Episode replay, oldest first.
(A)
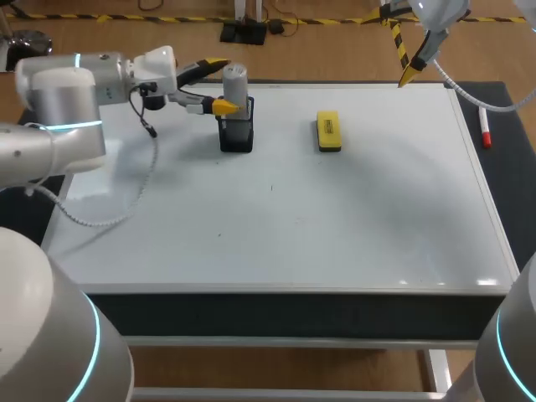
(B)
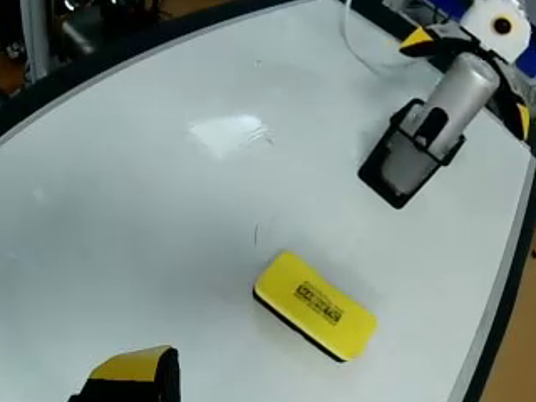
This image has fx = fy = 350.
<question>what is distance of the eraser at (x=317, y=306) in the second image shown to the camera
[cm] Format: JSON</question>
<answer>{"value_cm": 29.5}</answer>
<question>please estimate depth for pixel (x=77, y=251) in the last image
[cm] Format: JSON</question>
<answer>{"value_cm": 30.6}</answer>
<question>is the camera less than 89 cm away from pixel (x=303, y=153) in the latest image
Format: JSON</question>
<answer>{"value": true}</answer>
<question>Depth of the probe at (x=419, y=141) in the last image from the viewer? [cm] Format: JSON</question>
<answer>{"value_cm": 34.3}</answer>
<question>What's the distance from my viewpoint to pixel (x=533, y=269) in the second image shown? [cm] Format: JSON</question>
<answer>{"value_cm": 137.8}</answer>
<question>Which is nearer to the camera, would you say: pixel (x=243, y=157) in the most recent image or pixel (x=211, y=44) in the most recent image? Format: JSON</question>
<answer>{"value": "pixel (x=243, y=157) in the most recent image"}</answer>
